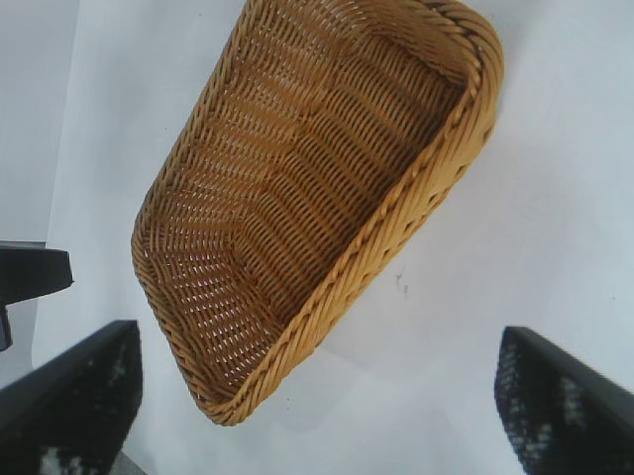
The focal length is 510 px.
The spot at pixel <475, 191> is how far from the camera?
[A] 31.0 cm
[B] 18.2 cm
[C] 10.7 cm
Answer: A
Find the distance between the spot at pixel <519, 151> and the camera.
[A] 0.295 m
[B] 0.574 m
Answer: A
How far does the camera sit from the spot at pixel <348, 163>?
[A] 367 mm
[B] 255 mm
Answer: A
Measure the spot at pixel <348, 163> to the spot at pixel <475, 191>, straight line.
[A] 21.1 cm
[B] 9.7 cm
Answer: B
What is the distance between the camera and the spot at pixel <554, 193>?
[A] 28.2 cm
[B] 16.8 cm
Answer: A
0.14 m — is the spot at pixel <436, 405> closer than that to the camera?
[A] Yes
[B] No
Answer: B
